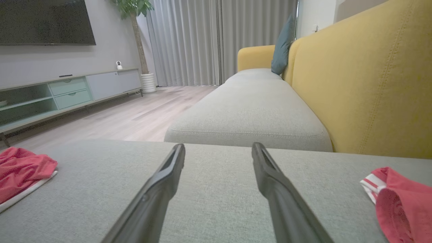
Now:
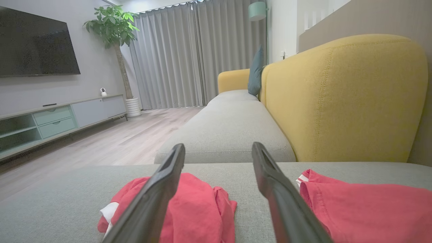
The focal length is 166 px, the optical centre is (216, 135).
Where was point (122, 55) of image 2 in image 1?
[138, 26]
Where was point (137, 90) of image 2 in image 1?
[153, 66]
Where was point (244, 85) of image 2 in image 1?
[266, 63]
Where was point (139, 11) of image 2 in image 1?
out of view
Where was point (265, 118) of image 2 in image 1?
[293, 98]
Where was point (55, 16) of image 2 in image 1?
out of view
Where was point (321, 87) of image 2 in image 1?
[390, 55]
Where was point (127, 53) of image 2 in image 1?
[143, 24]
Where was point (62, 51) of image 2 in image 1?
[77, 20]
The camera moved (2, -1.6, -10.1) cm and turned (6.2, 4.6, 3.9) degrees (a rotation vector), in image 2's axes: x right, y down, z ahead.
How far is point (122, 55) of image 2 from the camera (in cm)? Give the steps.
Match in image 1: (138, 26)
Lens distortion: small
With the camera's turn undone = (138, 26) rotated by (-6.2, -4.6, -3.9) degrees = (120, 52)
Disparity in y = 52 - 55 = -3 px, too small to triangulate
Estimated depth ≈ 333.4 cm
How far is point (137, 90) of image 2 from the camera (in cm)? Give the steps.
Match in image 1: (153, 66)
Lens distortion: small
With the camera's turn undone = (153, 66) rotated by (-6.2, -4.6, -3.9) degrees = (136, 89)
Disparity in x = 136 - 137 = -1 px, too small to triangulate
Estimated depth ≈ 385.1 cm
